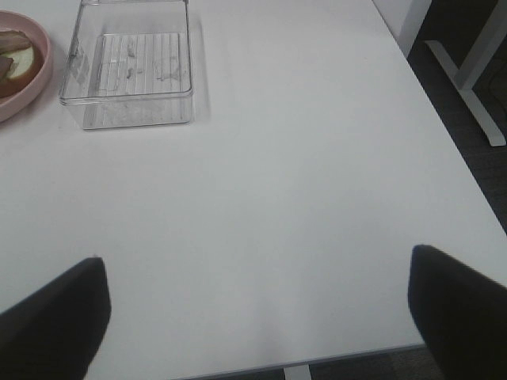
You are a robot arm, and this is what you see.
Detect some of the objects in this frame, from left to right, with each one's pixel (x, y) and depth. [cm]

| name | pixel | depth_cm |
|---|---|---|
| pink bowl | [9, 106] | 41.7 |
| clear plastic basket | [128, 64] | 50.1 |

